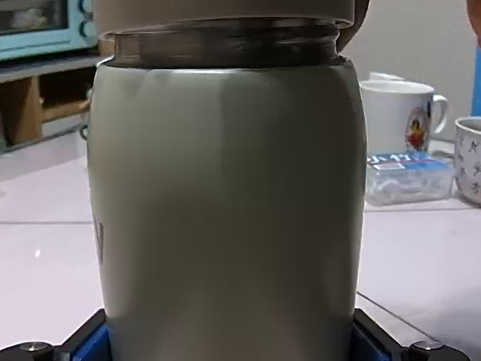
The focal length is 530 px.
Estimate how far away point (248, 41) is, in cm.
9.1
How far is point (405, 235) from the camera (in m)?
0.382
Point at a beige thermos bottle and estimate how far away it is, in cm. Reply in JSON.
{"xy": [225, 141], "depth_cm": 9.1}
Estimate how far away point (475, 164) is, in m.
0.417
